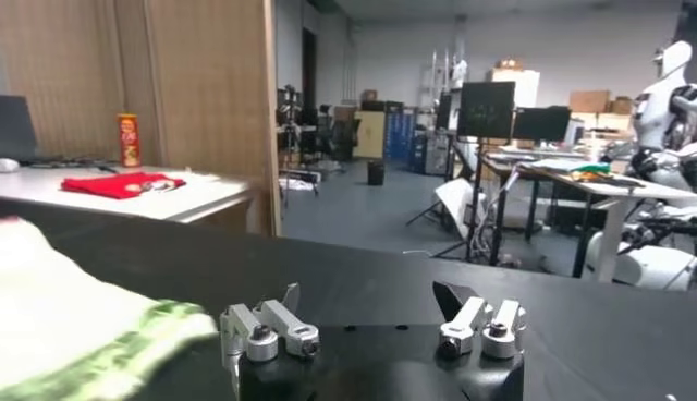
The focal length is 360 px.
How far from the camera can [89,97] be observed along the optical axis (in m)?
1.659

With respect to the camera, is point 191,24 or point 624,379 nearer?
point 624,379

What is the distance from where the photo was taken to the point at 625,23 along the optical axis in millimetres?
6268

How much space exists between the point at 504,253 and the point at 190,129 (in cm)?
235.7

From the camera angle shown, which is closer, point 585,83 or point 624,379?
point 624,379

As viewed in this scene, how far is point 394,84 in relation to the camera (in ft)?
23.730

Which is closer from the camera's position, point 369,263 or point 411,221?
point 369,263

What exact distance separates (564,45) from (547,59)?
14.23 inches

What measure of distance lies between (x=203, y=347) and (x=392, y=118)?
7142mm

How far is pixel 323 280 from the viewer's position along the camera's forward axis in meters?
0.533

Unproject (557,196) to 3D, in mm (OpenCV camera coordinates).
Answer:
(2061, -98, 3567)

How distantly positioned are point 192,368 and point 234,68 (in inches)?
54.78

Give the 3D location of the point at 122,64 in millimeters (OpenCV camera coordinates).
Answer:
(-1046, -647, 1625)

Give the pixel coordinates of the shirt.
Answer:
[75, 326]

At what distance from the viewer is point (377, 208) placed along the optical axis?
399.8cm

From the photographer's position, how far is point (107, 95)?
1.685 m

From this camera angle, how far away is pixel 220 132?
1.558 meters

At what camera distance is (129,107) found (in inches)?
66.01
